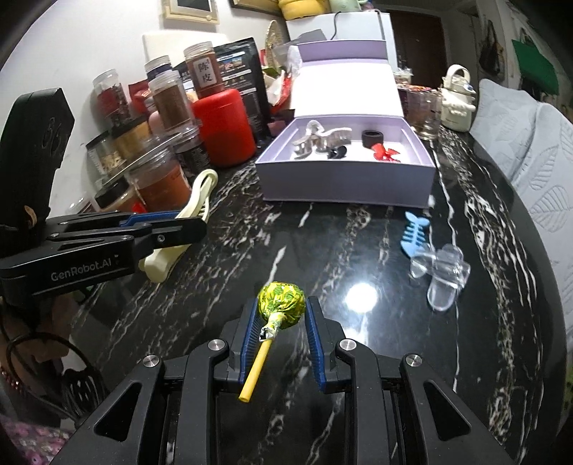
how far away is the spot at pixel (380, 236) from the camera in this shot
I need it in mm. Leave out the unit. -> 215
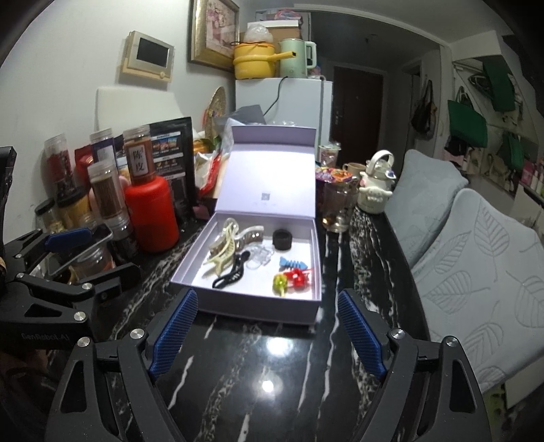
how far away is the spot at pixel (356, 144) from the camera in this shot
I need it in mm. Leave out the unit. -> 3332
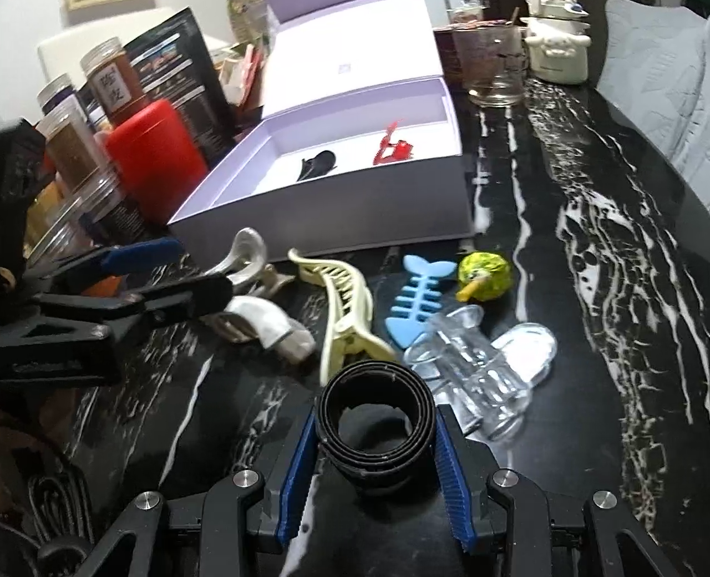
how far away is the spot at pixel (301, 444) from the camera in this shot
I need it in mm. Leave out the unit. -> 91
